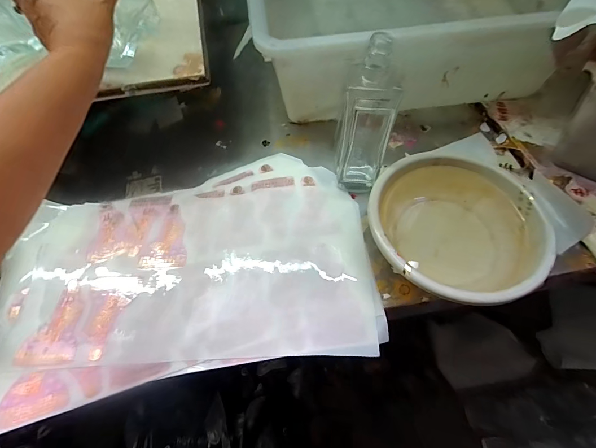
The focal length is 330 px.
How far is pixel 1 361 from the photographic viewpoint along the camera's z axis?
34.2cm

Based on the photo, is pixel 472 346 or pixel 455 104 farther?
pixel 472 346

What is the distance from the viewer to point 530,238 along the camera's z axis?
355 millimetres

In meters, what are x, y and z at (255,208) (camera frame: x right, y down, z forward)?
(-0.055, -0.021, 0.437)

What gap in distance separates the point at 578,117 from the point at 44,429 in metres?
0.79

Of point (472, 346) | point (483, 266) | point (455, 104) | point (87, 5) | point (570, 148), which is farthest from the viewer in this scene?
point (472, 346)

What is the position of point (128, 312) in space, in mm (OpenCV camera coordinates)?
(-190, 100, 375)

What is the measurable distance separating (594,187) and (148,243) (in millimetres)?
587

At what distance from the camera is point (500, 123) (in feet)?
1.65

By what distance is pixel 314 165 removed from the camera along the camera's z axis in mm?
475

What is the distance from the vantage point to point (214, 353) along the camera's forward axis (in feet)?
1.14

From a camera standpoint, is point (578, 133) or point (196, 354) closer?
point (196, 354)

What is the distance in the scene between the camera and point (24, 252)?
412 millimetres

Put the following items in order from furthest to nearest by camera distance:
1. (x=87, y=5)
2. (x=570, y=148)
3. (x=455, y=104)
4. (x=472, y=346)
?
(x=472, y=346), (x=455, y=104), (x=570, y=148), (x=87, y=5)

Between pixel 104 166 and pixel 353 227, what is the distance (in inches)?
15.24

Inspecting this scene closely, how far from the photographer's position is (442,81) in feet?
1.57

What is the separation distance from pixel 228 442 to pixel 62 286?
28.9cm

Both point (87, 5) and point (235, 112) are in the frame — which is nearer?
point (87, 5)

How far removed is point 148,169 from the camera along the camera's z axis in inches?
19.85

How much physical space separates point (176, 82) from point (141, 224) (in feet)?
0.61

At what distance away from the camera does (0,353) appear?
0.35 meters

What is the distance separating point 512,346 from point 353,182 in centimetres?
74.4

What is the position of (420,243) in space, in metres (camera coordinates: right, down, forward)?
(0.152, 0.024, 0.401)
